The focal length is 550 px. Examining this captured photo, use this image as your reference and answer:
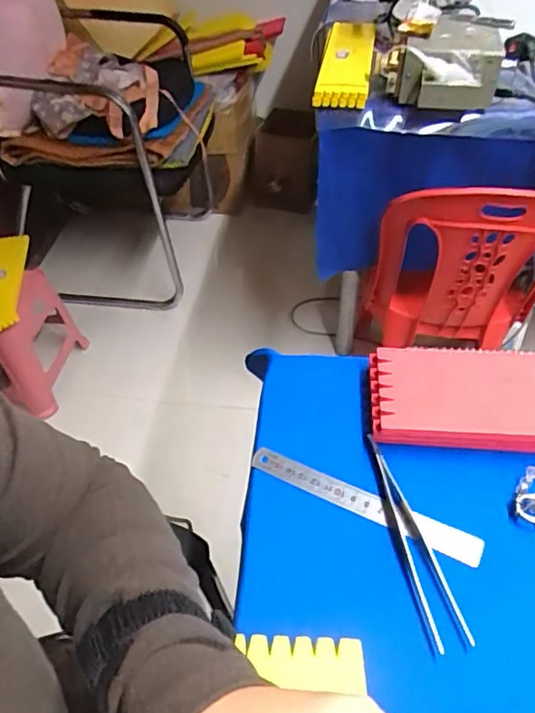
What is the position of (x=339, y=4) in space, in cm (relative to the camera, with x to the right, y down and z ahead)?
(16.5, -81.3, 128.8)

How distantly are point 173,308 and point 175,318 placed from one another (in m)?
0.03

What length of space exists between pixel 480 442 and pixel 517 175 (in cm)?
70.9

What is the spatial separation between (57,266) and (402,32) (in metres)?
1.64

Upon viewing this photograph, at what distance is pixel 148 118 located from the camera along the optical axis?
4.526ft

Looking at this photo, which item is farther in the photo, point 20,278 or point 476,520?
point 20,278

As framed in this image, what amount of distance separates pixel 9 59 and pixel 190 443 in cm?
101.6

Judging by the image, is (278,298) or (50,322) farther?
(278,298)

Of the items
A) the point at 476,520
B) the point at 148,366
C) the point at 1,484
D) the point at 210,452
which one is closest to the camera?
the point at 1,484

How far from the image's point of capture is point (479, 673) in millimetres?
320

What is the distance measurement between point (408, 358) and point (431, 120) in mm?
587

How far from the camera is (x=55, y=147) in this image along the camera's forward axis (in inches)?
55.29

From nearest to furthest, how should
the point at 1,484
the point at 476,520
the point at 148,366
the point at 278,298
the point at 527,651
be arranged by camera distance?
the point at 1,484
the point at 527,651
the point at 476,520
the point at 148,366
the point at 278,298

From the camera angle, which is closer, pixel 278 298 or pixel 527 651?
pixel 527 651

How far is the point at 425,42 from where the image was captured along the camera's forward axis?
85.9cm

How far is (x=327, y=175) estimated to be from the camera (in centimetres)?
98.8

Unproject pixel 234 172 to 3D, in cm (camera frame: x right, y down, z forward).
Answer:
(-11.6, -63.4, 191.1)

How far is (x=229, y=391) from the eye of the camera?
1.39 meters

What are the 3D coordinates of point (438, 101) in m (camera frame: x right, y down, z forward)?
(0.263, -0.391, 0.852)

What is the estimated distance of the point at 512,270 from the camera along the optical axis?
982mm

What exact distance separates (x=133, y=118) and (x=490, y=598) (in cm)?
123.4

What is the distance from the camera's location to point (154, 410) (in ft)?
4.53

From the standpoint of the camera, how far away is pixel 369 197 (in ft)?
3.34
